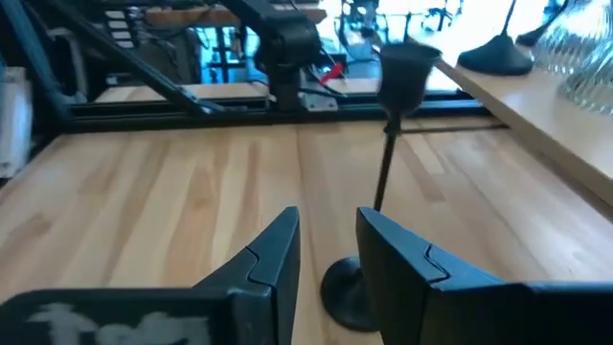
Operator: Suppose you drive the end effector forward by 9 centimeters. Would you still come up short of the short black holder at 409,57?
Robot: No
Operator: wrist cam: the short black holder at 409,57 above or below the jaws' center line, how far
Robot: Just 5.4 centimeters up.
Operator: How far should the hand move laterally to line up with the short black holder at 409,57?
Robot: Should be 3.9 centimeters right.
